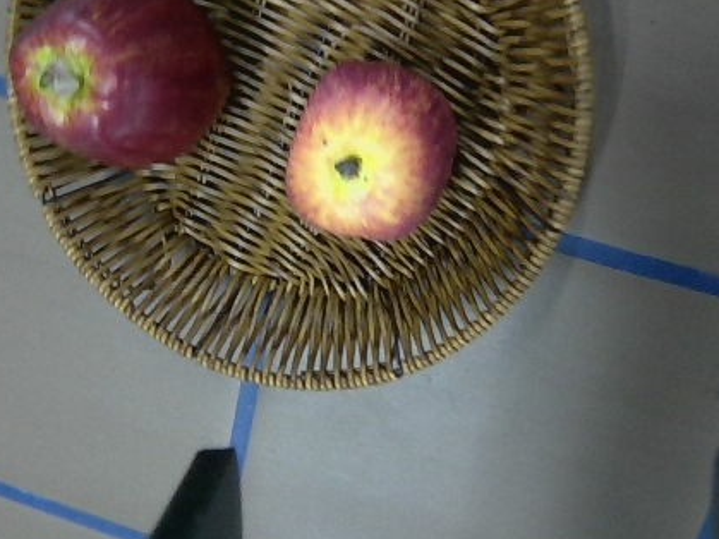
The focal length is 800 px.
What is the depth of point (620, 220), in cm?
35.4
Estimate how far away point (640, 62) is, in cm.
33.5
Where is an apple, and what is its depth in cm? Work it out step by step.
Position in the image: (376, 136)
Endpoints: (345, 236), (401, 67)
Span in the image = sqrt((401 - 345)^2 + (236 - 67)^2) = 178 px
Real span: about 6.8 cm
Distance from the camera = focal length * real span / span in the image = 800 * 6.8 / 178 = 30.6 cm
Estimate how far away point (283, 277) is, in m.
0.39
